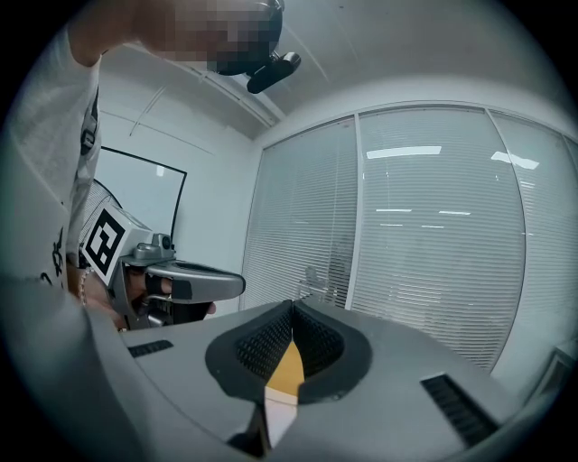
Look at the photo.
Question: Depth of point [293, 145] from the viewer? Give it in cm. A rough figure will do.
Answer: 125 centimeters

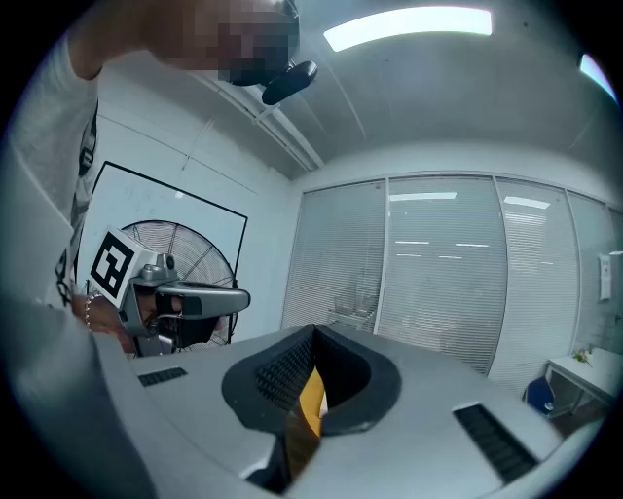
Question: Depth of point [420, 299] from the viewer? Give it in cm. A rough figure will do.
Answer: 108 centimeters

